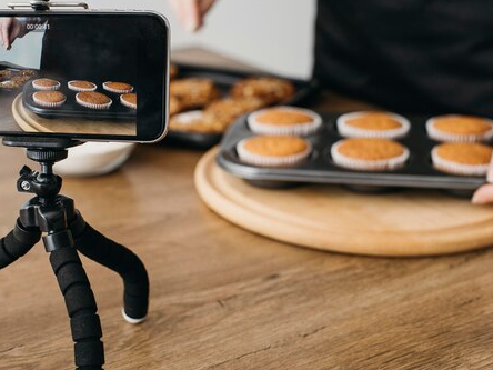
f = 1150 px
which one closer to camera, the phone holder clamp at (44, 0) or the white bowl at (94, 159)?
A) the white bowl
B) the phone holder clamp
B
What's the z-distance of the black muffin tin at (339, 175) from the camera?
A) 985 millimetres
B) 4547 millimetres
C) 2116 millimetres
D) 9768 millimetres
A
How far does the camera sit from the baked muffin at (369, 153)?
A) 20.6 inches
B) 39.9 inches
B
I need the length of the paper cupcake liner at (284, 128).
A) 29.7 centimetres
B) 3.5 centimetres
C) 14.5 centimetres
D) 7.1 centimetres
D
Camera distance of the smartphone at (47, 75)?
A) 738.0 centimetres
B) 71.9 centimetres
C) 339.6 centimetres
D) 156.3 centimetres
B
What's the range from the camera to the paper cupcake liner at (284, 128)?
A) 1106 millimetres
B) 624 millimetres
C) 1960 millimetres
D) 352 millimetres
A
